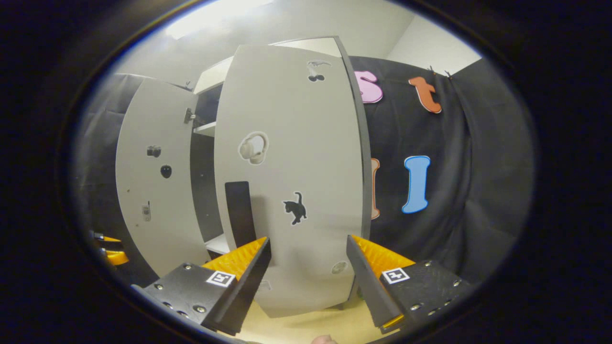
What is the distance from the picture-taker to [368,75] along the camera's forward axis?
63.2cm

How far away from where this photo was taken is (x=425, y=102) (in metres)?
0.58

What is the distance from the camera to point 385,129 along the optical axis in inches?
24.77

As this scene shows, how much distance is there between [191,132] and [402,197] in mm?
927

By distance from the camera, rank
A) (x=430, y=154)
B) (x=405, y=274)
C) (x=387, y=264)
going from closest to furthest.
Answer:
(x=405, y=274) < (x=387, y=264) < (x=430, y=154)

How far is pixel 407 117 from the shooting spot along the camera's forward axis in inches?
23.90

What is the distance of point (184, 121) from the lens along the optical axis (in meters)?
0.35

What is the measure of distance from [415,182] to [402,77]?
69.7cm

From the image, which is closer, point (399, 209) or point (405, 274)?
point (405, 274)

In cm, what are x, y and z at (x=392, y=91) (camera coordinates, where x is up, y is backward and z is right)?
(51.0, -61.3, 45.7)

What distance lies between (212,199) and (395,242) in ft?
2.95

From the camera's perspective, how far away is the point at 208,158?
1.622ft

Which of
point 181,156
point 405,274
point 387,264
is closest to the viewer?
point 405,274

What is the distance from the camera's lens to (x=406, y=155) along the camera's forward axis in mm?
620

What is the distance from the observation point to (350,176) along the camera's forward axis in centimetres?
29.1

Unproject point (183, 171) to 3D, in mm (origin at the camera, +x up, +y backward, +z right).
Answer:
(15, -368, -385)

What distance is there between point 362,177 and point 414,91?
80.4 centimetres

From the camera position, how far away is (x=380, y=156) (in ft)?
2.10

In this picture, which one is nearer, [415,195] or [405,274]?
[405,274]

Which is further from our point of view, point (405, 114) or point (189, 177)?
point (405, 114)

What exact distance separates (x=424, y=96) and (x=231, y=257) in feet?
3.51

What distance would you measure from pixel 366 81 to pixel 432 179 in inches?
26.78

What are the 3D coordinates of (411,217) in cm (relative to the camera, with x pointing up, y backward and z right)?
(-23.9, -63.1, 53.2)
